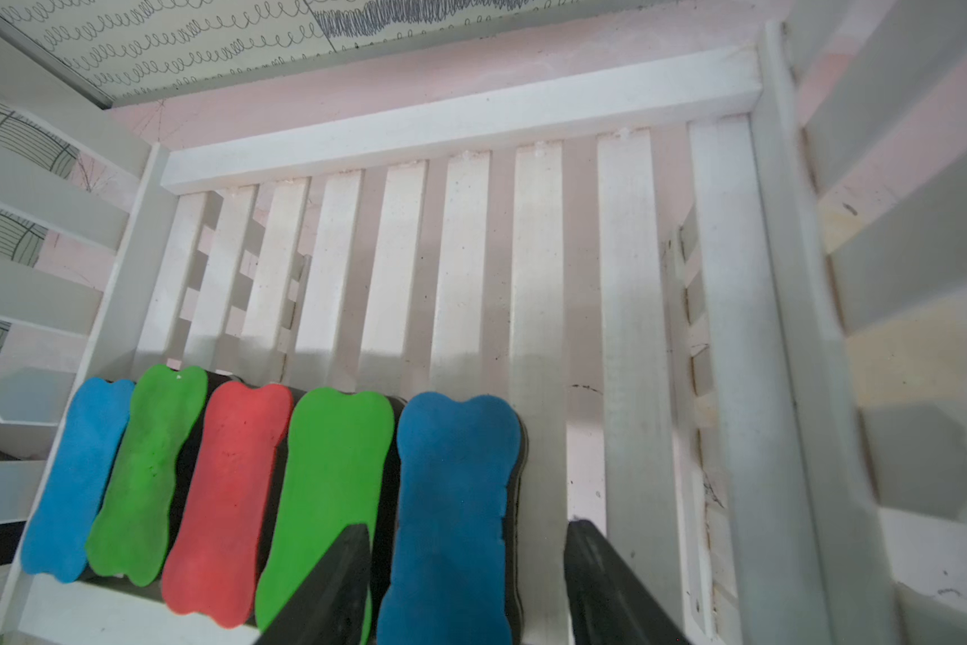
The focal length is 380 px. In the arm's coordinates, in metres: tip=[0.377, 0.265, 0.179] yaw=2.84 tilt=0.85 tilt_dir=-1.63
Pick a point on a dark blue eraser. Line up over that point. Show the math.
Dark blue eraser: pixel (455, 464)
Where the gripper would land: (474, 537)
Error right in the image ~ -0.004 m
Error up in the image ~ 0.017 m
Image right, in the arm's axes = (cos(yaw), sin(yaw)) = (cos(2.84), sin(2.84)) = (-0.955, 0.297)
Image up, in the arm's axes = (-sin(yaw), cos(yaw)) = (-0.297, -0.955)
Move = error right * image right + error up * image up = -0.004 * (-0.955, 0.297) + 0.017 * (-0.297, -0.955) = (-0.001, -0.017) m
Goal = tip + move = (0.377, 0.265) + (-0.001, -0.017) = (0.376, 0.248) m
Distance to move = sqrt((-0.001)**2 + (-0.017)**2) = 0.017 m
Lined up before moving (within 0.02 m)? 0.017 < 0.02, so yes
